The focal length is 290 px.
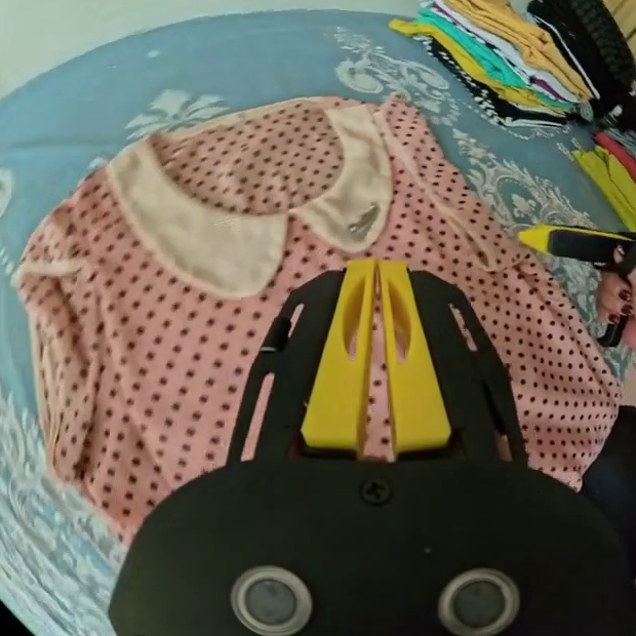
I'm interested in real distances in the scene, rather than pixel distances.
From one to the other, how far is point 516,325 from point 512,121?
494 millimetres

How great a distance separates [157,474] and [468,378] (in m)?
0.27

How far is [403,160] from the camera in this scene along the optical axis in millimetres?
340

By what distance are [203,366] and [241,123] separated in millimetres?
311

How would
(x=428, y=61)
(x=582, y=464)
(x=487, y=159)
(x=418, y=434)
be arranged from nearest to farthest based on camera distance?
1. (x=418, y=434)
2. (x=582, y=464)
3. (x=487, y=159)
4. (x=428, y=61)

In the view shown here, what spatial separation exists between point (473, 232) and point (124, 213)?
1.379 ft

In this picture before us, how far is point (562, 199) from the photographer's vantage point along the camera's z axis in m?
0.40

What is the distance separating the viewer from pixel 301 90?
1.220 feet

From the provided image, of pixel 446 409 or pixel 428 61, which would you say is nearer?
pixel 446 409

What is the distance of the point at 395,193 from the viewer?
0.33 metres

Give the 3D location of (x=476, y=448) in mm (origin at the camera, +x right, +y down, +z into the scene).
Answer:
(35, 32, 58)

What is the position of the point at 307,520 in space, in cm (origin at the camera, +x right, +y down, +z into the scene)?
(-0.4, 3.9, 4.9)

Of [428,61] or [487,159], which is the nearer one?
[487,159]

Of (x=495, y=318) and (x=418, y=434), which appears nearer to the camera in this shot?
(x=418, y=434)

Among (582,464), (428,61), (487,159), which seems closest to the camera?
(582,464)

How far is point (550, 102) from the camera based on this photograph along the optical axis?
0.41 metres

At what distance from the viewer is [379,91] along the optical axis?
0.40 metres

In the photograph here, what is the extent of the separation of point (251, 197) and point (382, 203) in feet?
0.51

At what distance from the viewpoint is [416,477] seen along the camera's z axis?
0.05m

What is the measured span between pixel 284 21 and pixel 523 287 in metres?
0.74

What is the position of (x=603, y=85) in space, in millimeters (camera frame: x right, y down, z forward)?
(814, -665, 367)

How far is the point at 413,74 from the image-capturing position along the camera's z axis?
0.44 m

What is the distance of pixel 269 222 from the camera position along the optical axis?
0.957 ft
